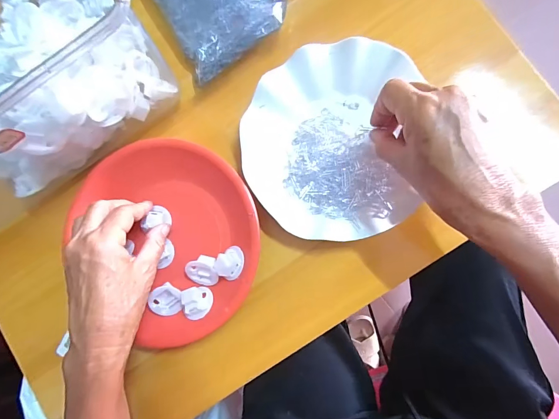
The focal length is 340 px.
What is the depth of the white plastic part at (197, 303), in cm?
33.1
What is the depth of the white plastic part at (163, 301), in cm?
33.4
